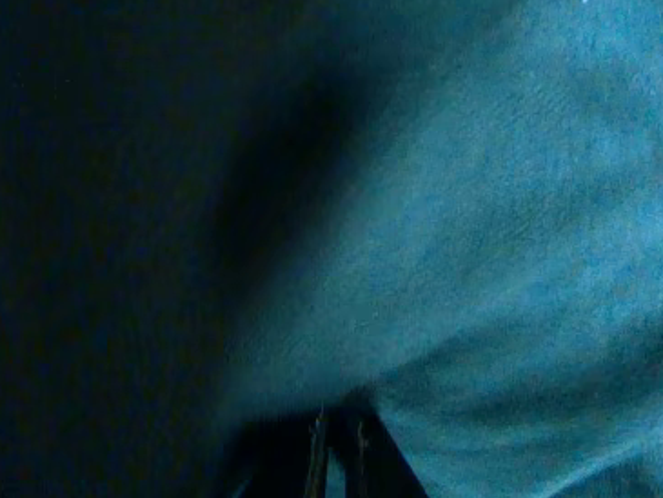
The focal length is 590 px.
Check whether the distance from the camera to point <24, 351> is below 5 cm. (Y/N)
N

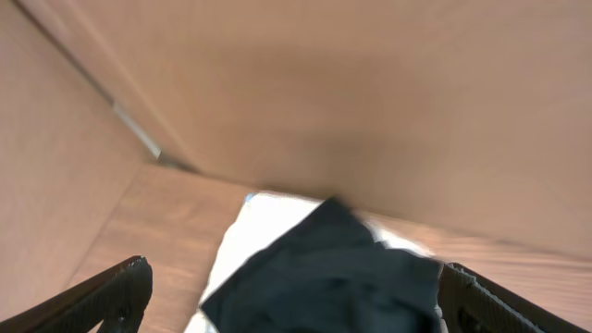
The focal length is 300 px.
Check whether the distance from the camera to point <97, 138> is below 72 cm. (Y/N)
Y

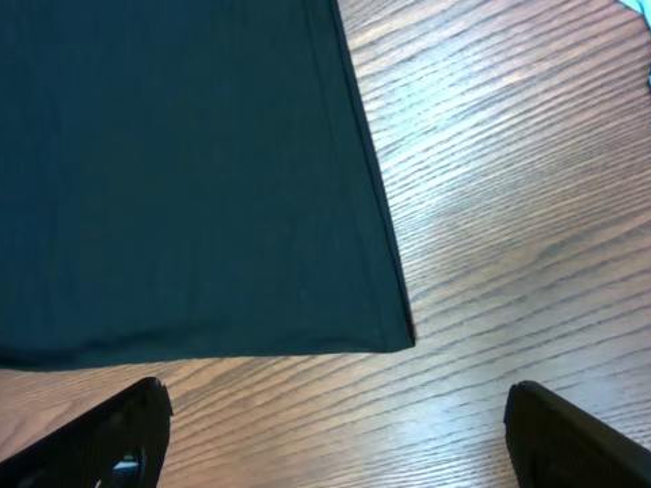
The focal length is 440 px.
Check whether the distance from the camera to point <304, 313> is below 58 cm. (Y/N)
Y

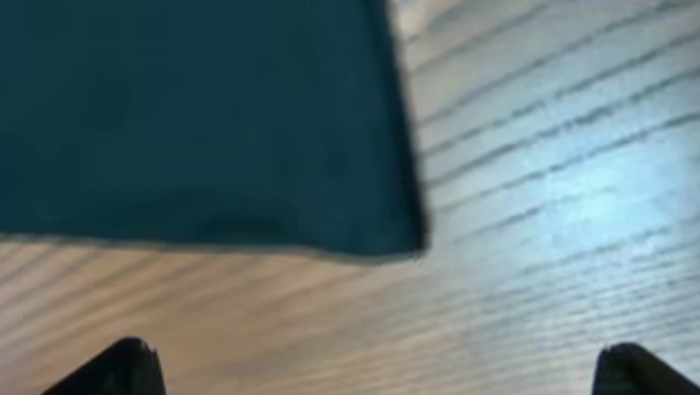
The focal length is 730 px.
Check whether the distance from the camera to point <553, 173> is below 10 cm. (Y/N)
N

